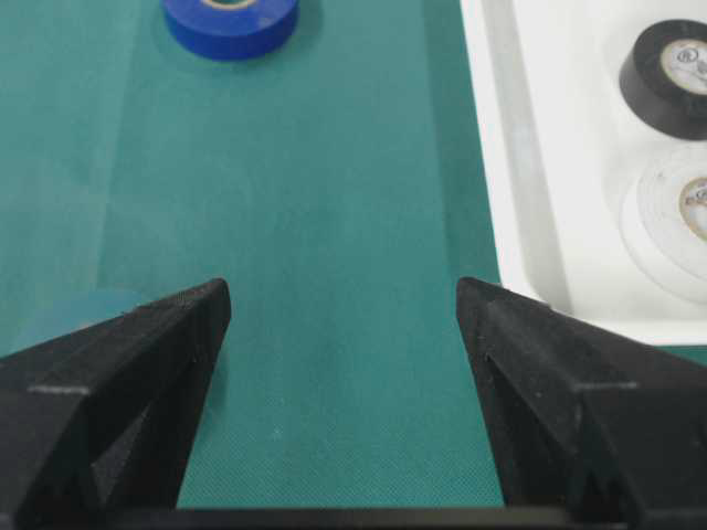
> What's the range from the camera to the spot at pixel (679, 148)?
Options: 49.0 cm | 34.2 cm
34.2 cm
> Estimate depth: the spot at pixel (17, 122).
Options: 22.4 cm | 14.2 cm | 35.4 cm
35.4 cm
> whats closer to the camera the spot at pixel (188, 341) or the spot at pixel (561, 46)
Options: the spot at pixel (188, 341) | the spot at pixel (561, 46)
the spot at pixel (188, 341)
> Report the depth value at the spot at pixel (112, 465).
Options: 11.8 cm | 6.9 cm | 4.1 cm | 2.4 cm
11.8 cm
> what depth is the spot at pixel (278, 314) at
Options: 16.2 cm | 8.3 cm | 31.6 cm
31.6 cm
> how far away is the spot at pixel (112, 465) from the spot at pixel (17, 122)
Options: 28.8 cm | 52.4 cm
28.8 cm
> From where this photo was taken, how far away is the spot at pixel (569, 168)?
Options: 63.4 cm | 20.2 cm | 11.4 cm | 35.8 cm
35.8 cm
